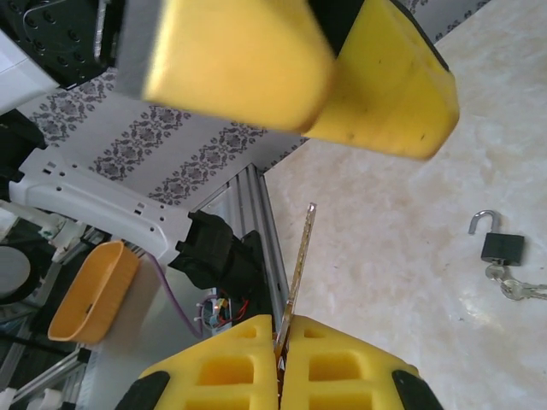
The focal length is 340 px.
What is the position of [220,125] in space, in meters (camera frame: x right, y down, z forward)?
(-0.110, -0.174, 0.700)

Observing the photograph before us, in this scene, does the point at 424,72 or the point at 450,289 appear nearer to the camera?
the point at 424,72

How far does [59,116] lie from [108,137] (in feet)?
0.299

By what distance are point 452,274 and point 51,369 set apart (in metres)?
0.898

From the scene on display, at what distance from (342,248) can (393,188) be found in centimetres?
10.8

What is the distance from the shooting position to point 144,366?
59.5 cm

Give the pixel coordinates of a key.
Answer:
(297, 260)

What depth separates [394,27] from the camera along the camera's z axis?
3.87 inches

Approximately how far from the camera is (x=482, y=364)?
287 millimetres

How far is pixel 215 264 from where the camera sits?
444mm

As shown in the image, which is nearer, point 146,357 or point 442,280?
point 442,280

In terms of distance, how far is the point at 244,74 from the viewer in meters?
0.063

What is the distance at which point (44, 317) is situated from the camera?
3.248m

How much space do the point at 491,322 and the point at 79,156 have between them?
0.746 m

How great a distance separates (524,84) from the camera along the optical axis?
420 mm

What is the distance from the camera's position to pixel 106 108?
64.0 cm

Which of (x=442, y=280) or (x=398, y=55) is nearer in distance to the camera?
(x=398, y=55)

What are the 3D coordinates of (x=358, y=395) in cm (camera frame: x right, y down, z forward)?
(1.5, 3.3, 5.8)
